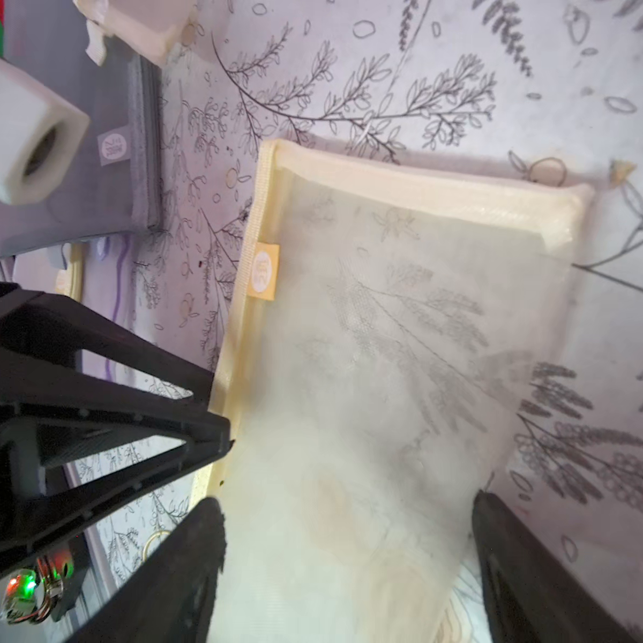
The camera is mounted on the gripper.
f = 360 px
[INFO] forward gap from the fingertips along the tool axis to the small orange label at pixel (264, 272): 0.078 m
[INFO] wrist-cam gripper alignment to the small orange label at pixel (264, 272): 0.035 m left, then 0.036 m up
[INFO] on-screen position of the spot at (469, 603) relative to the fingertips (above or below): below
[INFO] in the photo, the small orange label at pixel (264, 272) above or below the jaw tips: above
